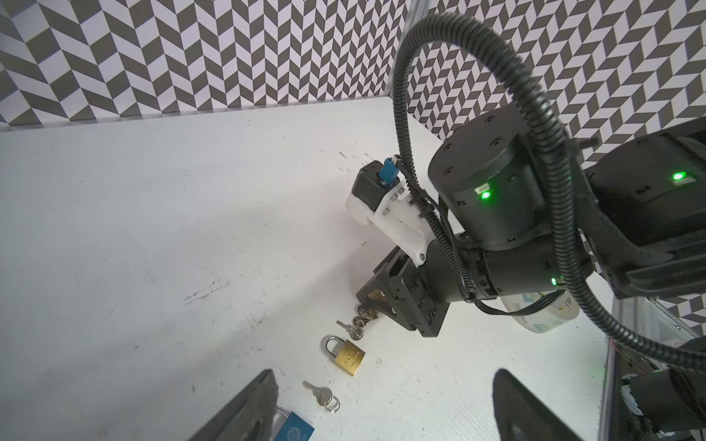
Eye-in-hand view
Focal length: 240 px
Input: From the camera's view, which side of the small brass padlock located at column 349, row 359 faces away from the tape roll located at column 540, row 322, left or right, so a sideways reach there won't hit the tape roll located at column 540, row 322?
Output: left
Input: From the camera's view, the tape roll located at column 540, row 322 is not on which side of the key located at column 354, row 329: left or right?
Output: left
